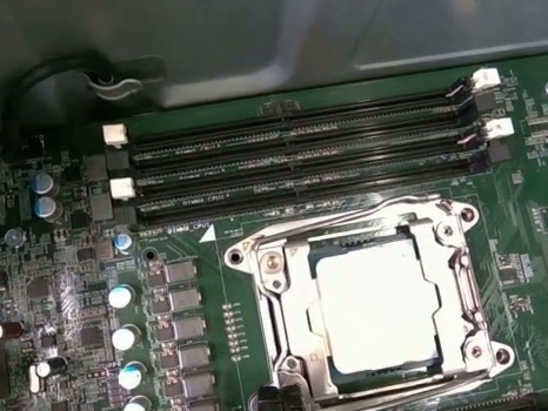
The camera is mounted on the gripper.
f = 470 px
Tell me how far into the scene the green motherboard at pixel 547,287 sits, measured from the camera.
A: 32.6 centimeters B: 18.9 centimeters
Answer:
B
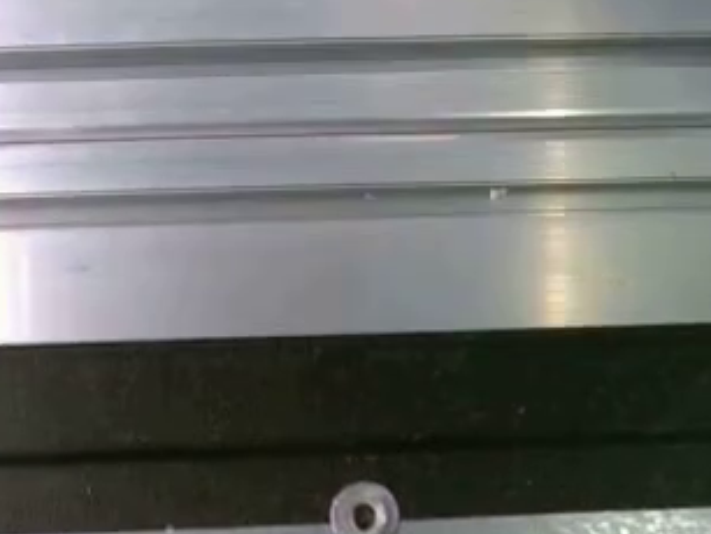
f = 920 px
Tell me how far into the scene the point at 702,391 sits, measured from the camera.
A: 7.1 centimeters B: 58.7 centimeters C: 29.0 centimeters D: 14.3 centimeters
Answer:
A
